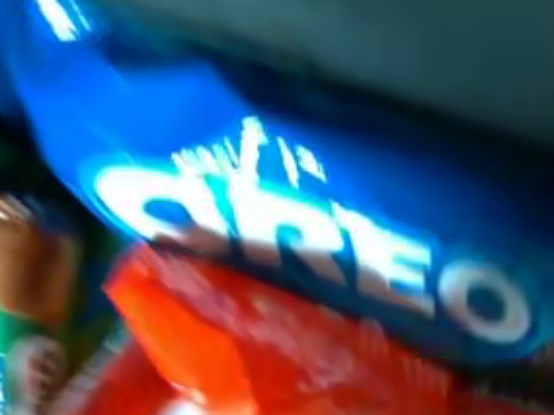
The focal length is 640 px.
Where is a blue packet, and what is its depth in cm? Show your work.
Pixel: (445, 238)
Edges: (391, 332), (462, 140)
Size in pixels = √((462 − 391)² + (332 − 140)²) = 205 px
Real size ≈ 3.8 cm
Depth = focal length × real size / size in pixels = 640 × 3.8 / 205 = 11.9 cm
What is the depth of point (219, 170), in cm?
11.6
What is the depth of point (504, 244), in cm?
10.8
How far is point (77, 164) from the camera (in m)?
0.126
